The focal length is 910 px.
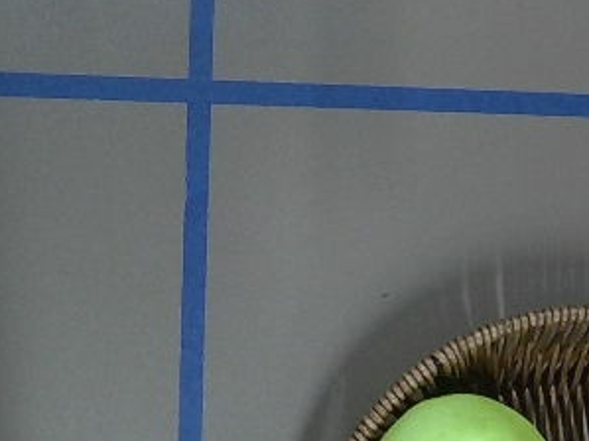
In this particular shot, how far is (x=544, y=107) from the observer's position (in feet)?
1.319

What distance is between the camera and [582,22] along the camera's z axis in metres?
0.406

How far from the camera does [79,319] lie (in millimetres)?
365

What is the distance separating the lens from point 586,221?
40.3cm

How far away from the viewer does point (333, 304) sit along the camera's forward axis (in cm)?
38.3

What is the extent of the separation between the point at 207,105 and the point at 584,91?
0.162m

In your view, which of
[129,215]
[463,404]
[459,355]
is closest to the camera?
[463,404]

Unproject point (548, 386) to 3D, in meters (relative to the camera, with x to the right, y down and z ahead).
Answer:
(0.105, 0.069, 0.384)

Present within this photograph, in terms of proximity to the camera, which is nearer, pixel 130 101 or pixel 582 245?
pixel 130 101

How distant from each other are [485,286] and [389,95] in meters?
0.091

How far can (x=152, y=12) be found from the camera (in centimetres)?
37.5

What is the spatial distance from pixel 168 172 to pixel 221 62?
0.051 metres

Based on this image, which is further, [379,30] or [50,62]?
[379,30]

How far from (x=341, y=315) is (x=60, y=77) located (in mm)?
152

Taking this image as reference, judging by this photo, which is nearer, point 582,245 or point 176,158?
point 176,158

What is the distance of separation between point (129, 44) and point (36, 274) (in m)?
0.102

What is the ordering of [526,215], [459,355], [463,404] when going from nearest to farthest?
[463,404] < [459,355] < [526,215]

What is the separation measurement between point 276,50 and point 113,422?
16.9 cm

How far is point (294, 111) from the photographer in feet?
1.258

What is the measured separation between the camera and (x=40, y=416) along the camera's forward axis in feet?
1.185

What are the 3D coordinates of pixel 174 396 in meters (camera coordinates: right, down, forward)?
(-0.050, 0.073, 0.371)

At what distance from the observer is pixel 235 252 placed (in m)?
0.377

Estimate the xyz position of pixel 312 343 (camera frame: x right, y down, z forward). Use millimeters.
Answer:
(7, 52, 381)
